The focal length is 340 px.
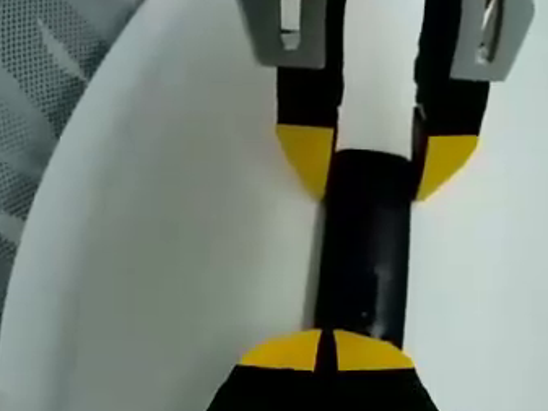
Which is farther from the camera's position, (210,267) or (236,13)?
(236,13)

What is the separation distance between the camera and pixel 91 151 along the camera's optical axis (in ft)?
0.595

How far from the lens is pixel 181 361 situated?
145 mm

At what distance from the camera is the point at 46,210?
0.173m

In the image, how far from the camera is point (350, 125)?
0.563 feet

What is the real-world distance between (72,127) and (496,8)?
226mm

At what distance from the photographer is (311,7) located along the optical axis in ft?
0.279

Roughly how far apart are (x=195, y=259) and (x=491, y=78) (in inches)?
5.63

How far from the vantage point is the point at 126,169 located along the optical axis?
6.92 inches

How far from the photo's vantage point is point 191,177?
171 mm

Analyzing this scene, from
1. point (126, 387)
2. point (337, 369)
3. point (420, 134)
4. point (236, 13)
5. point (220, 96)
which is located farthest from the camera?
point (236, 13)

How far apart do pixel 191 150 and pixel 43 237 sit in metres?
0.105

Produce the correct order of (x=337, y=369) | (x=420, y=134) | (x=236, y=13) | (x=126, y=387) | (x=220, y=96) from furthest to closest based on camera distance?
(x=236, y=13) > (x=220, y=96) > (x=126, y=387) > (x=420, y=134) > (x=337, y=369)

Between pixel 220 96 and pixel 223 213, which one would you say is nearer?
pixel 223 213

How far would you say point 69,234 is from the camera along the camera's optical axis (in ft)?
0.550

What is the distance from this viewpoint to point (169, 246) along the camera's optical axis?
6.36 inches

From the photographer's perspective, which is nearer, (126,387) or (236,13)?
(126,387)

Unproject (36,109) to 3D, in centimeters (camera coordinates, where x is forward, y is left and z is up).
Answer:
(19.6, 17.3, 6.0)

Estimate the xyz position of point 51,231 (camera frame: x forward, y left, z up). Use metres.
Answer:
(0.169, 0.130, -0.019)

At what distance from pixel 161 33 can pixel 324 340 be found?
0.210m

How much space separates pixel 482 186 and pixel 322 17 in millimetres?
125

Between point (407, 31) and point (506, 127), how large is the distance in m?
0.089

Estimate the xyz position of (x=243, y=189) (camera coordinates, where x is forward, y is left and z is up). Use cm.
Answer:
(16.7, 1.5, 0.8)
